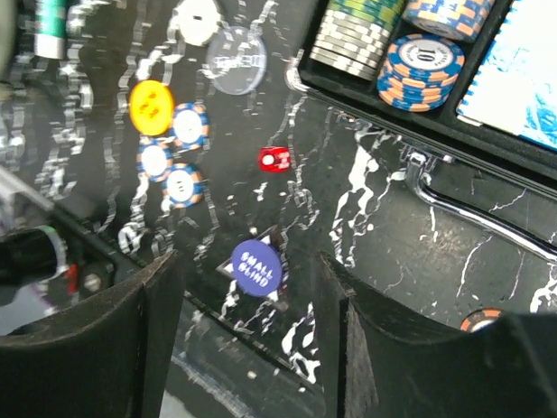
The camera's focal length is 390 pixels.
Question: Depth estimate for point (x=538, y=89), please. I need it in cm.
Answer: About 19.5 centimeters.

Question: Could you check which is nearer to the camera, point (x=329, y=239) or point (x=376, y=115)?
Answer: Point (x=376, y=115).

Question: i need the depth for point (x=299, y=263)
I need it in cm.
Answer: About 31.2 centimeters.

